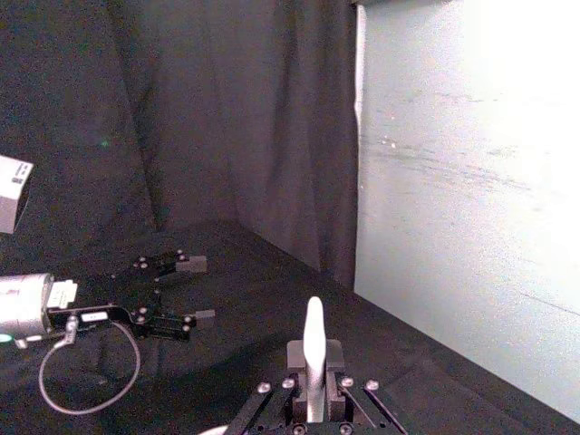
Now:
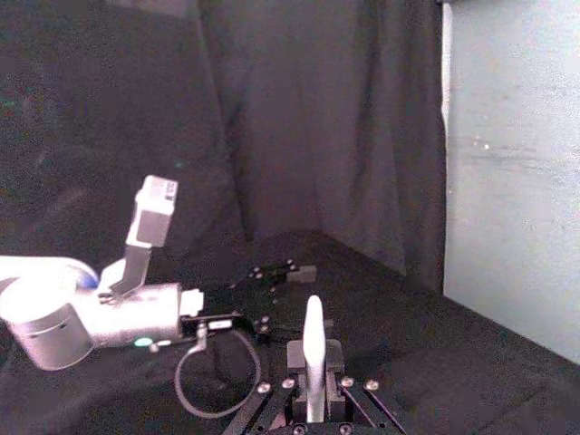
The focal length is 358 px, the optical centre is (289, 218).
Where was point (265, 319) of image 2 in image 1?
[143, 310]
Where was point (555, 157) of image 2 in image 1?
[449, 158]
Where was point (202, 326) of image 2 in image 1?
[73, 319]
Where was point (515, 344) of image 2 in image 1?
[396, 331]
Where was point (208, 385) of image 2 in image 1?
[88, 381]
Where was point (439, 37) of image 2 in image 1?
[353, 37]
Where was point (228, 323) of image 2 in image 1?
[104, 314]
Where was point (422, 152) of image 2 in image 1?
[336, 148]
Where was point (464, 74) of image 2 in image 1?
[375, 75]
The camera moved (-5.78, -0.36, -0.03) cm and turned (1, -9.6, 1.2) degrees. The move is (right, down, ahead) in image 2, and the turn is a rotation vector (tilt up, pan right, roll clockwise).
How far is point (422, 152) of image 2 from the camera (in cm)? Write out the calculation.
Same point in image 1: (336, 148)
Lens distortion: small
Without the rotation = (336, 148) rotated by (-1, 9.6, -1.2) degrees = (397, 150)
Shift in x = 397 - 422 = -25 px
Pixels from centre = 397 - 289 = 108 px
Depth = (focal length × move right - pixels from centre × move ahead) / shift = (358 × (-5.78) - 108 × (-0.03)) / (-25) = (-2069.24 - (-3.24)) / (-25) = -2066 / (-25) = 82.6 cm
